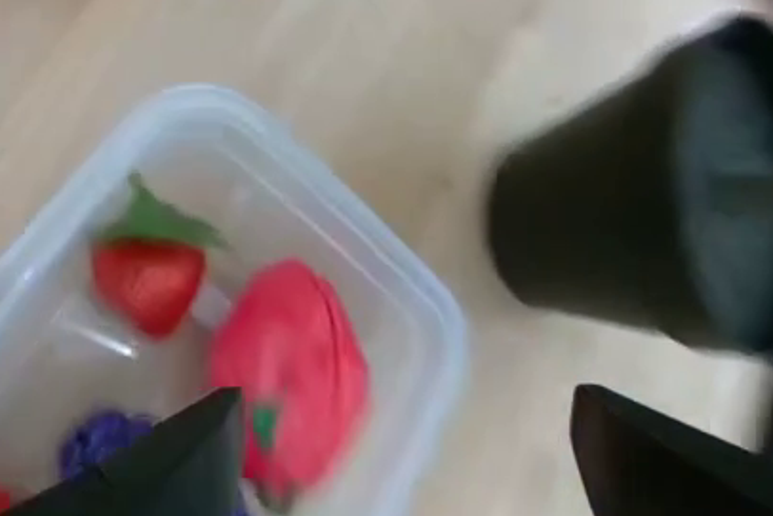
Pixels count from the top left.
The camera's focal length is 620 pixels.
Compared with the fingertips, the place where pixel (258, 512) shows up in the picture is lower.
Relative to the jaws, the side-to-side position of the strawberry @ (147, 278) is 6.4 centimeters left.
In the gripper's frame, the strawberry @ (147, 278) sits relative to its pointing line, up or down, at 0.4 centimeters up.
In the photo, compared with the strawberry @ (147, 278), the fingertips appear lower.
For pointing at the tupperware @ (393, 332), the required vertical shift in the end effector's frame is down.
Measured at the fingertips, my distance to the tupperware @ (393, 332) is 13.6 centimeters.
